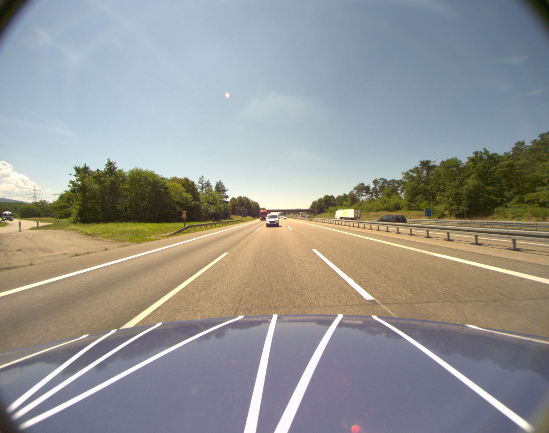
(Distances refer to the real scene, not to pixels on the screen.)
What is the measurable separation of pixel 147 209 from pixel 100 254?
33139 millimetres

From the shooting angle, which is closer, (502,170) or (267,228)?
(267,228)

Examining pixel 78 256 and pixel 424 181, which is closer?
pixel 78 256

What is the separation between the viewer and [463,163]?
2000 inches

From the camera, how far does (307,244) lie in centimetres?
1039

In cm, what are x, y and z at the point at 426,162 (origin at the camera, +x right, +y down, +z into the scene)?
(5312, -1986, 6765)

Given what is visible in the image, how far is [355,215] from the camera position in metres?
68.5

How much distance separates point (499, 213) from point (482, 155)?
19745mm

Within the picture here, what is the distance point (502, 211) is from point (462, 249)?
158 feet

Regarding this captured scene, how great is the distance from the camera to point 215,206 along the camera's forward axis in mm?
47163

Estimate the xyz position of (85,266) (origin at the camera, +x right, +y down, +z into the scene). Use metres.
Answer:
(-7.13, 1.78, 7.23)

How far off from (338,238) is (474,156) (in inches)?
2472

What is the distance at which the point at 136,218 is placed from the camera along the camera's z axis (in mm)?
33760

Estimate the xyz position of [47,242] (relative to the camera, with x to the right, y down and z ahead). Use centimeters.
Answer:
(-1550, 161, 1310)

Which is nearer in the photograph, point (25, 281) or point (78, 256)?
point (25, 281)

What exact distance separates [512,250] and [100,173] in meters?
44.9

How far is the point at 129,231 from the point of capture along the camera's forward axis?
58.5 ft

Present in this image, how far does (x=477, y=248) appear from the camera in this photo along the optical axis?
7.79 metres

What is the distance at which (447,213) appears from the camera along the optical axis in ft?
154

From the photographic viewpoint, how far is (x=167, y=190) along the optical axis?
38.7 m

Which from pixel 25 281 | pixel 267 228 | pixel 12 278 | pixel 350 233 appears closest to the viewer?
pixel 25 281

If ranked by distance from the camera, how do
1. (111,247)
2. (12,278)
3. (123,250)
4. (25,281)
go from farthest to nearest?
(111,247)
(123,250)
(12,278)
(25,281)

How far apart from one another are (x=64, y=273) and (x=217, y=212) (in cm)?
4124
